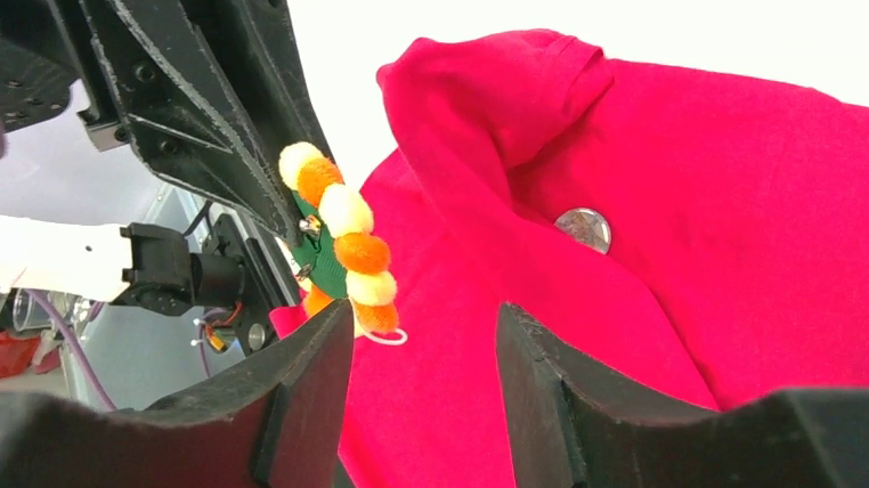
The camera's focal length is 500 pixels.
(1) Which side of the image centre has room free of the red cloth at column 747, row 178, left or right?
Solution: left
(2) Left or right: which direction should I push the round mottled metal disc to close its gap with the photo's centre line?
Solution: left
